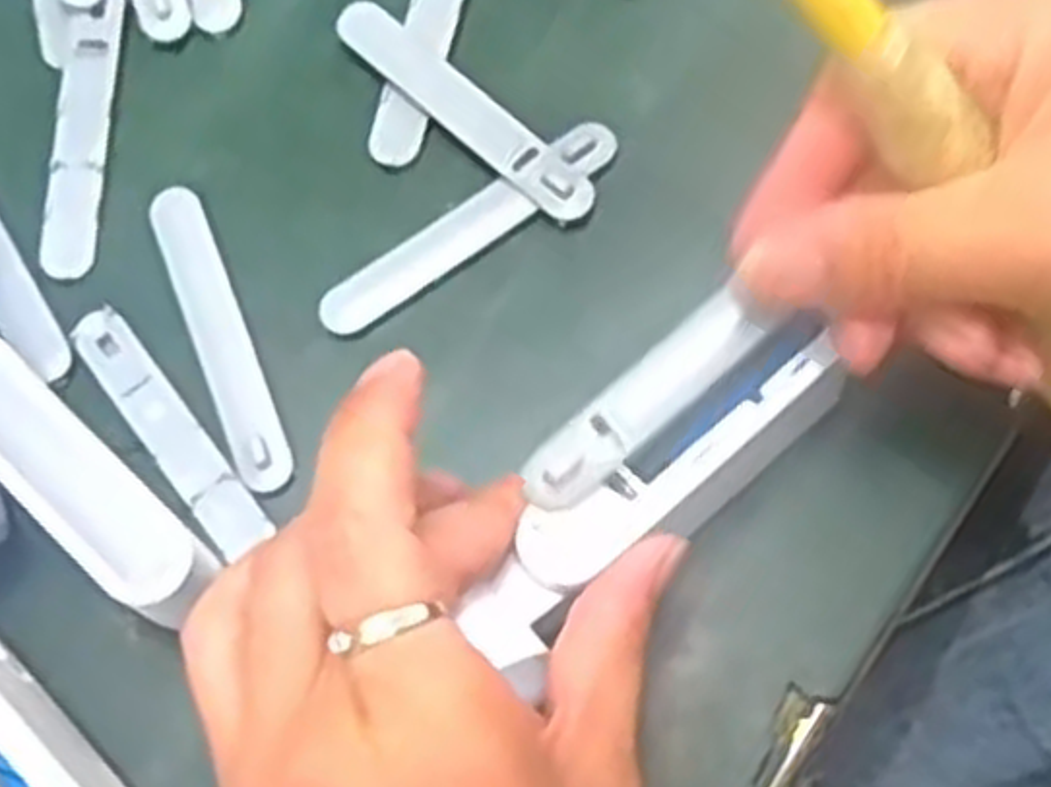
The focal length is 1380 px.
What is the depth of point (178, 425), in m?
0.368
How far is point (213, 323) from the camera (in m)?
0.376
